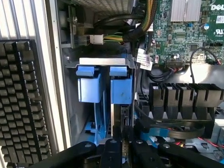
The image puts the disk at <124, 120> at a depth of 17.7 cm.
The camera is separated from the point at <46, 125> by 35.4 cm.
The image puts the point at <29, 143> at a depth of 35.6 cm.
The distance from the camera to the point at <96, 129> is 20.2 cm.
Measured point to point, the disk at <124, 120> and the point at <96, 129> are 4.6 cm apart.
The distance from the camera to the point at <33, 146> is 36.4 cm.
